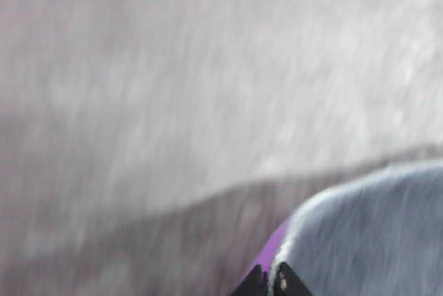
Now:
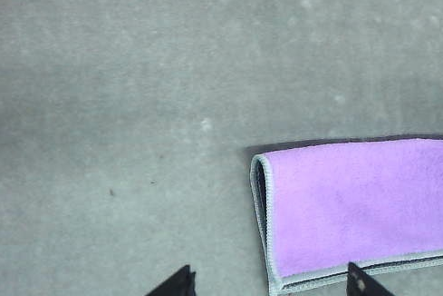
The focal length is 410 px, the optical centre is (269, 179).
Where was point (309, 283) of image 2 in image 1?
out of view
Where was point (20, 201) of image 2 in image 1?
out of view
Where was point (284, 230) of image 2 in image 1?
out of view
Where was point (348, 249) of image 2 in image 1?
out of view
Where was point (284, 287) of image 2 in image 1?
out of view
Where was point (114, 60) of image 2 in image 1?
out of view
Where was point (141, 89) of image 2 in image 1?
out of view
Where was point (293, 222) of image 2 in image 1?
out of view
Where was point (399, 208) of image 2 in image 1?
out of view
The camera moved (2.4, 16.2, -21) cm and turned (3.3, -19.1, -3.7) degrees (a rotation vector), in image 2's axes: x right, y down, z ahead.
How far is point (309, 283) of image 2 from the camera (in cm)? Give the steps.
Match in image 1: out of view, so can't triangulate
Depth ≈ 33.5 cm
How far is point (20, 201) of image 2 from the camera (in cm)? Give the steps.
Match in image 1: out of view, so can't triangulate
Depth ≈ 27.2 cm
